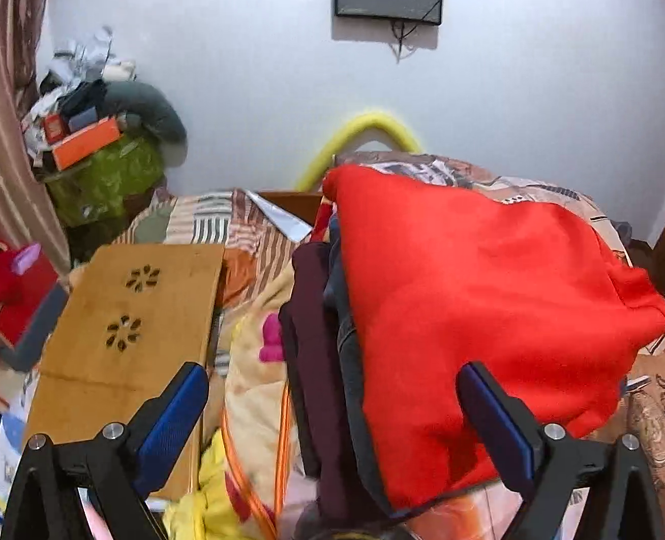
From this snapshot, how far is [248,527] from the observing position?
20.5cm

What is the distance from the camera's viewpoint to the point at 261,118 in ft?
3.924

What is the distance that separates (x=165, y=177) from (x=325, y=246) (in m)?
1.375

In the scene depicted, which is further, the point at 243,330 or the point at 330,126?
the point at 330,126

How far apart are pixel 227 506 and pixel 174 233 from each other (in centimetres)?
69.0

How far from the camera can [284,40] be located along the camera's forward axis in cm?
96.5

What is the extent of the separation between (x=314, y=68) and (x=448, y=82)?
21.15 inches

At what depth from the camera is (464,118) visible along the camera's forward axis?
1.134 metres

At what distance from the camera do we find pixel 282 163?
134.1 centimetres

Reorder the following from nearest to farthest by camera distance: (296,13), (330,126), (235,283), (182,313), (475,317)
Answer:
(475,317), (182,313), (235,283), (296,13), (330,126)

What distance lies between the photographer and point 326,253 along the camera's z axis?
1.245 feet

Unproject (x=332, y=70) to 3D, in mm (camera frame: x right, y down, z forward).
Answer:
(1, -786, 1049)

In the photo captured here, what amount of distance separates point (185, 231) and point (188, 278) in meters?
0.230

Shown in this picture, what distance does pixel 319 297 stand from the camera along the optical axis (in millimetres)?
321

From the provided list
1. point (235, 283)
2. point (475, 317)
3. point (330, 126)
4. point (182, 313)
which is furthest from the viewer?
point (330, 126)

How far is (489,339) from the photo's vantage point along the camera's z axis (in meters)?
0.123

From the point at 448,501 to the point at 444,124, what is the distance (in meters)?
1.311

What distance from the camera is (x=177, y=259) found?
61.6cm

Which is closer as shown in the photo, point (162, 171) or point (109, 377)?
point (109, 377)

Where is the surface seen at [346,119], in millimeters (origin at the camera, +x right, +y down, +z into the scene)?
(60, -624, 1190)

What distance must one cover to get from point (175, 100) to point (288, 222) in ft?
2.964

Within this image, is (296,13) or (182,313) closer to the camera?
(182,313)

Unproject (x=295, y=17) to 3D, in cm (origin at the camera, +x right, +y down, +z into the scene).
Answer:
(-13.9, -96.3, 89.5)
